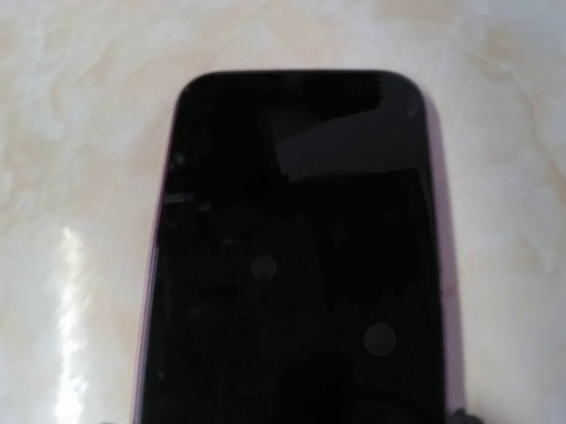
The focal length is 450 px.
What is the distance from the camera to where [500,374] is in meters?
0.103

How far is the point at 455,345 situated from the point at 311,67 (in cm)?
9.2

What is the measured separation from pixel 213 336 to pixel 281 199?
1.50 inches

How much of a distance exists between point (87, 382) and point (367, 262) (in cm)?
7.8

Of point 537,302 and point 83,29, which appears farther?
point 83,29

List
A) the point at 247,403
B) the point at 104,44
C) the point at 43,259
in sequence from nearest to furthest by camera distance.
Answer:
the point at 247,403
the point at 43,259
the point at 104,44

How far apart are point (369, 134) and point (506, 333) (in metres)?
0.063

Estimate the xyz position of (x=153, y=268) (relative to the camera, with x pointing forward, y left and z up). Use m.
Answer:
(0.112, 0.032, -0.014)

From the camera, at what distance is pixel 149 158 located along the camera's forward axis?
0.131 metres

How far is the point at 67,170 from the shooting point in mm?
131

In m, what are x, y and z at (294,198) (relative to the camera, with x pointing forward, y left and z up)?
(0.114, -0.004, 0.003)

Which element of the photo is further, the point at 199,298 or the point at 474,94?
the point at 474,94

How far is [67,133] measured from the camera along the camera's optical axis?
5.36 inches

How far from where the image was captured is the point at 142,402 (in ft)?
0.334

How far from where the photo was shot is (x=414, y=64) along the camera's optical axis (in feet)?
0.452

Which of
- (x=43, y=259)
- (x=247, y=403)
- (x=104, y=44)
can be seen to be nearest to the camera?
(x=247, y=403)

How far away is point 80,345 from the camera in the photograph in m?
0.111

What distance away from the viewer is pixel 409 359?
0.098 metres

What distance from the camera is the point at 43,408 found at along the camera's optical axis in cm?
10.5

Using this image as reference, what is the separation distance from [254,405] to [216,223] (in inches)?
1.79

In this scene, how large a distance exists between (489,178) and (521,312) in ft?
0.126

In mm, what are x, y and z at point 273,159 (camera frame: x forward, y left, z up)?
(119, 1, 14)
